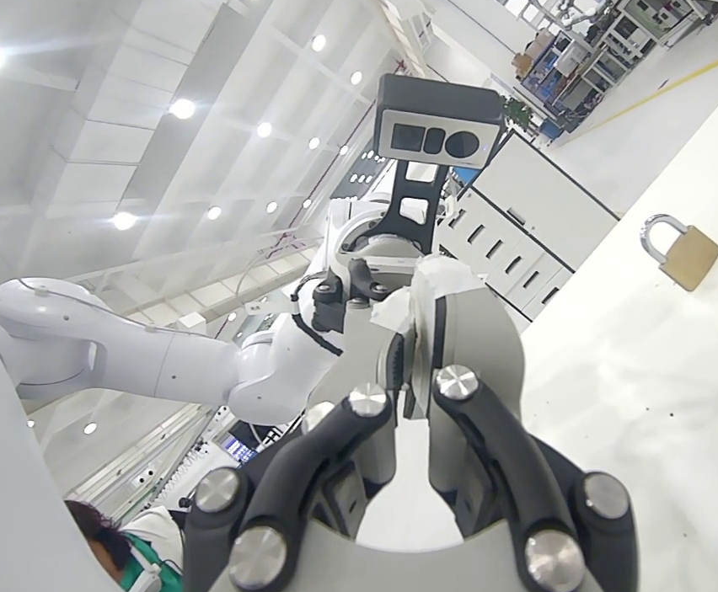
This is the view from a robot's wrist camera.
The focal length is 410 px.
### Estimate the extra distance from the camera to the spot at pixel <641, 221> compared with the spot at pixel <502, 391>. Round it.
37 centimetres

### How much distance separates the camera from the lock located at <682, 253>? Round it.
30 centimetres

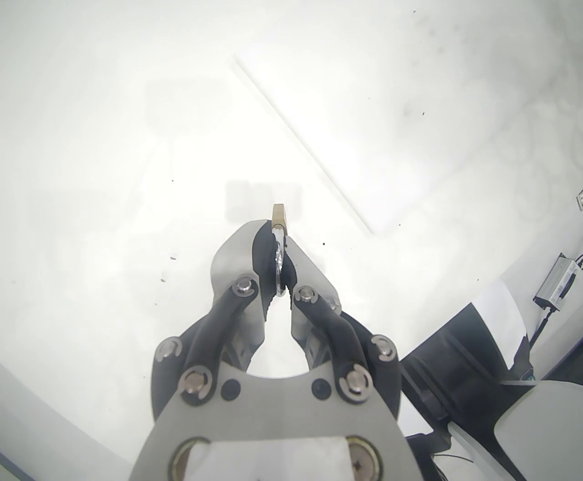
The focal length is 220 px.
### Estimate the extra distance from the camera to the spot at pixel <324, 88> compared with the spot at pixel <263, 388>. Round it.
12 centimetres

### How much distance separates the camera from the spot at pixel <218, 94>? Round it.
18 centimetres

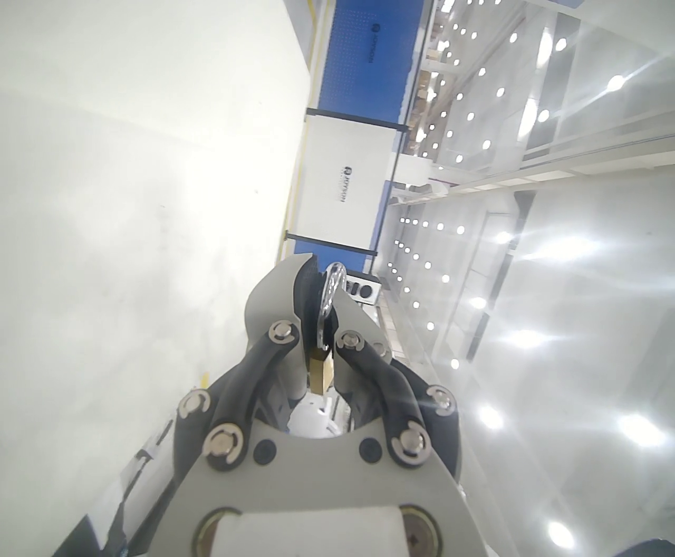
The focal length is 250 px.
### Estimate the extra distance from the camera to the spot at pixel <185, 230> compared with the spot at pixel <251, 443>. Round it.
21 centimetres

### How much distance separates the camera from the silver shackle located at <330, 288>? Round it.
12 centimetres

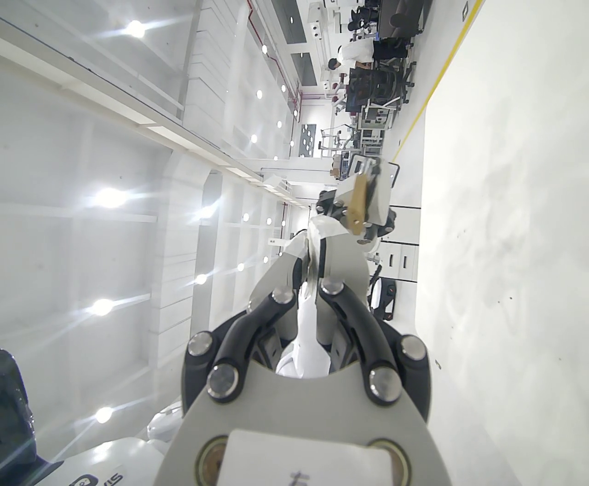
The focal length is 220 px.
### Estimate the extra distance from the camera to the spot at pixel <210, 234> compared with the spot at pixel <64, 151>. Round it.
278 centimetres

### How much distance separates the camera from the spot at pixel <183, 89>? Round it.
404 centimetres

